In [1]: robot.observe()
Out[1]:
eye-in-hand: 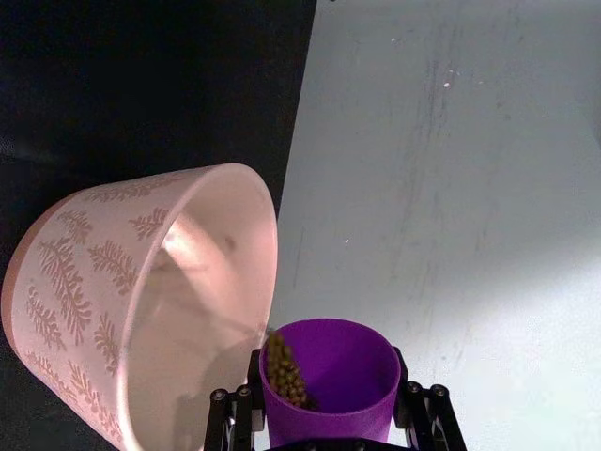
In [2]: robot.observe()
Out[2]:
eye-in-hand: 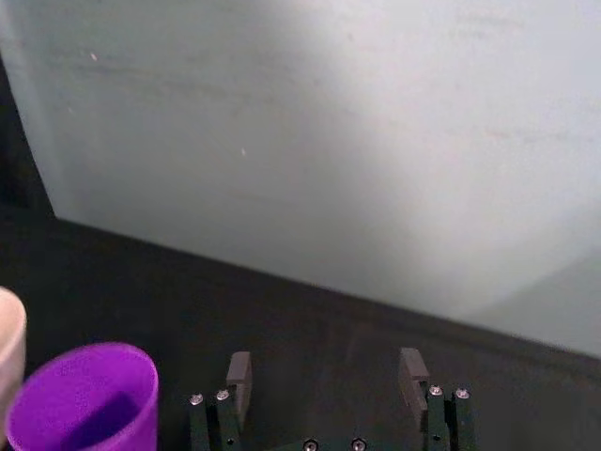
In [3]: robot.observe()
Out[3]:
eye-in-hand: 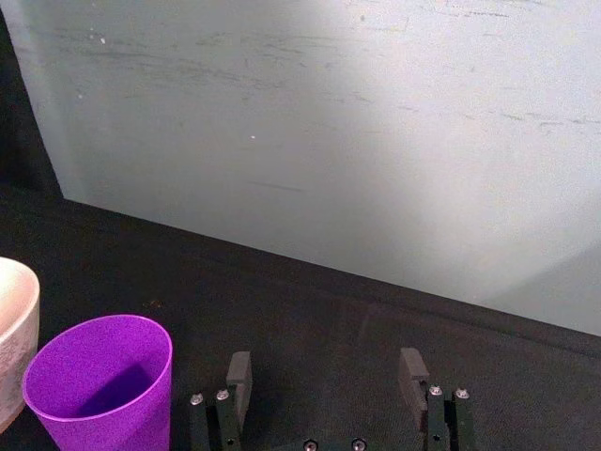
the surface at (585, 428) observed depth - 10.5 in
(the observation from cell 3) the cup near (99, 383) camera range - 8.4 in
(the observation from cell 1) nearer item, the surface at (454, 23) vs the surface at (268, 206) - the surface at (268, 206)
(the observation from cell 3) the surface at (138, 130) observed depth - 31.0 in
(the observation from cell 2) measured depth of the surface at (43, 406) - 7.2 in
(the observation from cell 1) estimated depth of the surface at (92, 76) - 7.0 in
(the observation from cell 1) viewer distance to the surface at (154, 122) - 8.9 in
